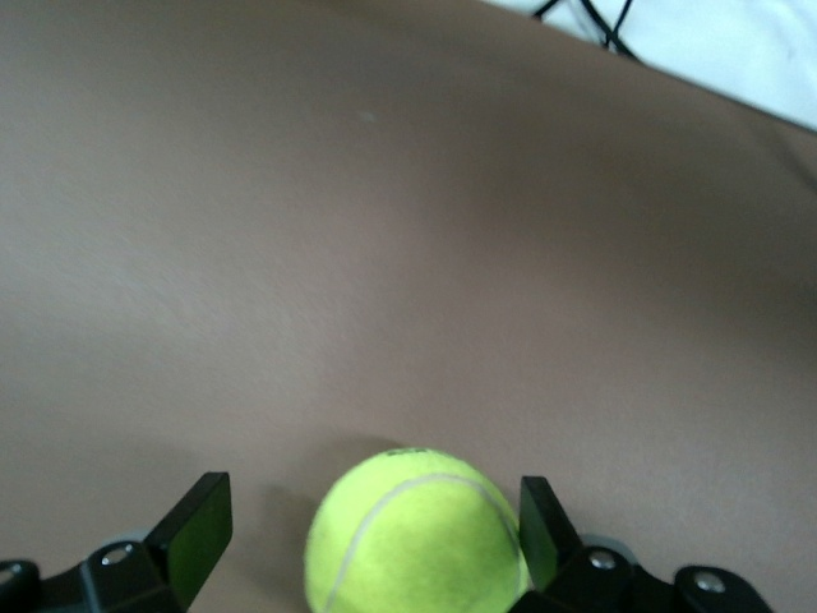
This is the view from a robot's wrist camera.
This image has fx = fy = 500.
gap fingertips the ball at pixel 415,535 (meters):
0.030
